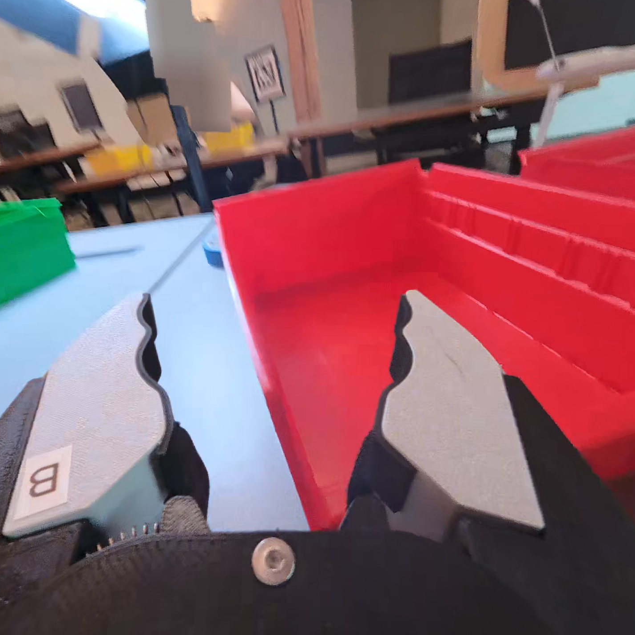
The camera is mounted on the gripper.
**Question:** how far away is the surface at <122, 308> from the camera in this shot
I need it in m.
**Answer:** 0.105

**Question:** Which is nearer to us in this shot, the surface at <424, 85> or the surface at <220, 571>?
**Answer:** surface at <220, 571>

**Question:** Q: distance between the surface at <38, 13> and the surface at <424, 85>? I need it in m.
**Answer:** 2.161

